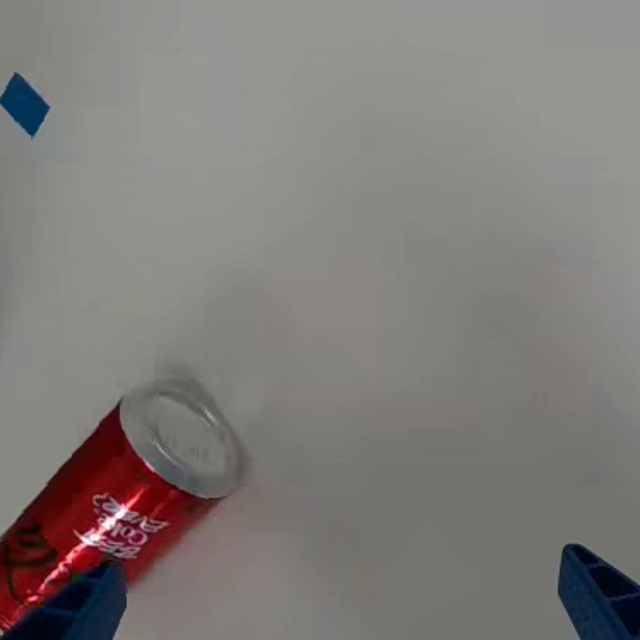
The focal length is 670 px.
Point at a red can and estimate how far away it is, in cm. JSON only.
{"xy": [156, 464], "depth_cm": 22.5}
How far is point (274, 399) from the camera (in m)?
0.26
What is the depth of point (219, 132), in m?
0.28
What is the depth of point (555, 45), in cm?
22.3
